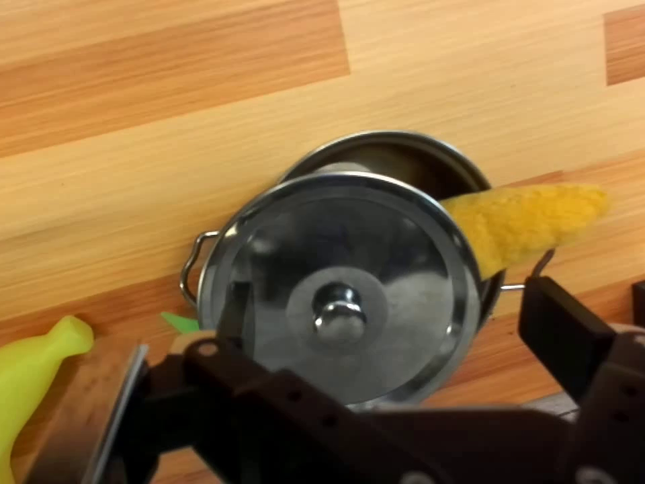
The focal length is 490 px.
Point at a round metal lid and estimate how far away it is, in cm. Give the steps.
Location: (347, 247)
Endpoints: (227, 225), (471, 338)
Size in the image = √((471 - 227)² + (338 - 225)²) = 269 px
Real size ≈ 9.4 cm
Distance from the camera = focal length · real size / size in the image = 490 · 9.4 / 269 = 17.1 cm
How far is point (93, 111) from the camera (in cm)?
18.8
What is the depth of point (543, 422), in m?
0.089
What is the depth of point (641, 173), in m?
0.228
